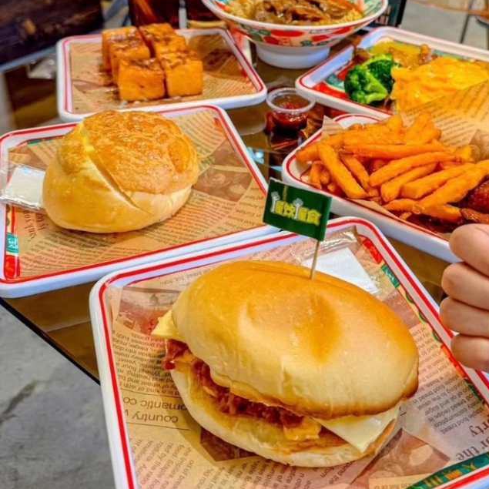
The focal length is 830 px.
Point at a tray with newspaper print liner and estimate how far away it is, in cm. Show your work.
Location: (104, 93)
Opposite edges: (56, 82), (256, 73)
Span in pixels = √((256 - 56)² + (82 - 73)²) = 200 px
Physical span ≈ 18.0 cm
Depth = focal length · physical span / span in pixels = 830 · 18.0 / 200 = 74.7 cm
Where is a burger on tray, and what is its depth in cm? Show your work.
Location: (289, 363)
Opposite edges: (159, 321), (404, 400)
Span in pixels = √((404 - 159)² + (400 - 321)²) = 257 px
Physical span ≈ 14.4 cm
Depth = focal length · physical span / span in pixels = 830 · 14.4 / 257 = 46.5 cm
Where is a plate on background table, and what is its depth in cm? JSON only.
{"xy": [342, 61], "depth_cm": 78.4}
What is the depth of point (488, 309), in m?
0.46
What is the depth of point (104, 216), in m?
0.56
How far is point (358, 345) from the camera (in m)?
0.47
